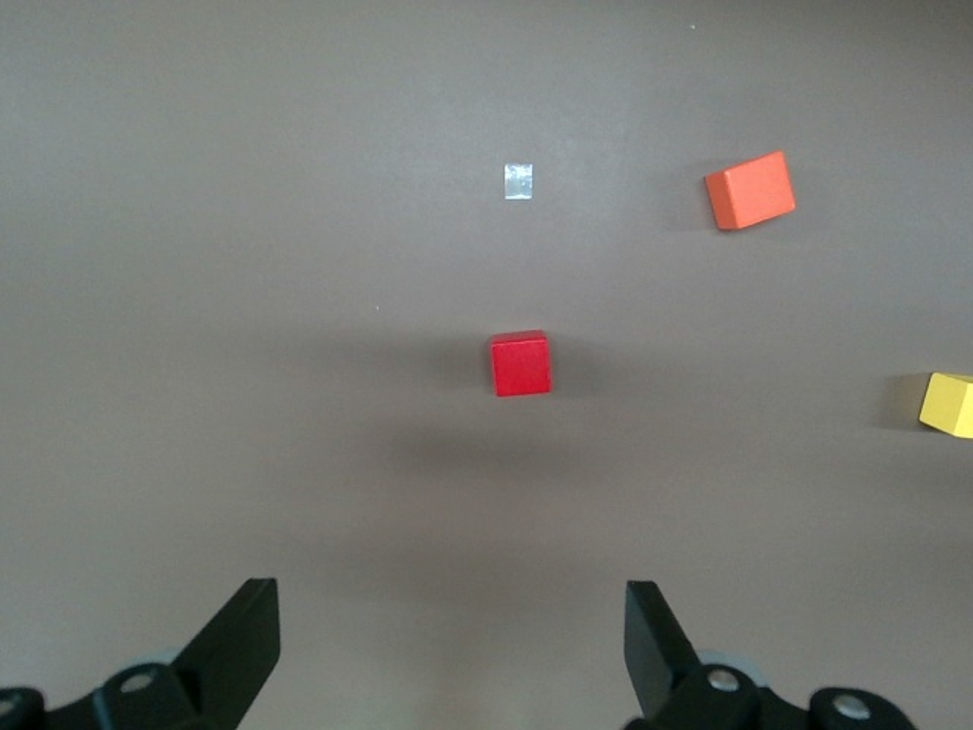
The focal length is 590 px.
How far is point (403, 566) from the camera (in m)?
0.615
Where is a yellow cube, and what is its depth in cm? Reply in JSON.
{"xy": [947, 406], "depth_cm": 53.3}
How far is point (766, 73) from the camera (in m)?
0.499
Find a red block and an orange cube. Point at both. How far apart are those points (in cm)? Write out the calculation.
Red block: pixel (519, 362), depth ≈ 51.7 cm
Orange cube: pixel (751, 192), depth ≈ 47.5 cm
Difference in the image plane ≈ 23.2 cm
Depth difference = 51.7 − 47.5 = 4.2 cm
Distance = √(difference in the image plane² + depth difference²) = √(23.2² + 4.2²) = 23.6 cm
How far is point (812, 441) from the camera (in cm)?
57.2
